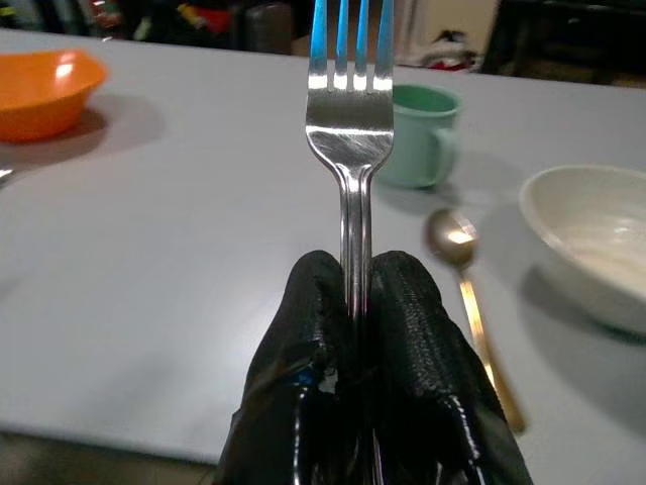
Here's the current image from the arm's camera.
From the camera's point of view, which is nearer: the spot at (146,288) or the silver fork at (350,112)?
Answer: The silver fork at (350,112)
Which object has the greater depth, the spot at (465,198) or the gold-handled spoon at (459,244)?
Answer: The spot at (465,198)
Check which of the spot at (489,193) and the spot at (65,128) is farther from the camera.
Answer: The spot at (65,128)
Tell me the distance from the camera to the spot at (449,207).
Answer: Around 369 millimeters
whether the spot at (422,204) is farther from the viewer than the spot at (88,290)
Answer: Yep
